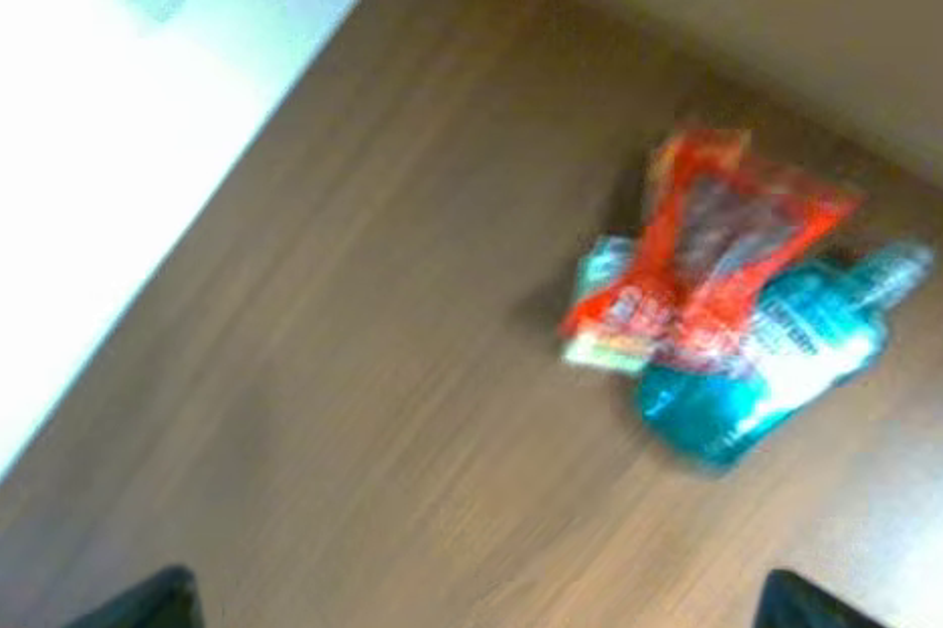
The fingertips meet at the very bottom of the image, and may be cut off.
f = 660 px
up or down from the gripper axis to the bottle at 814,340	down
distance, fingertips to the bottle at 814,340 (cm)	36
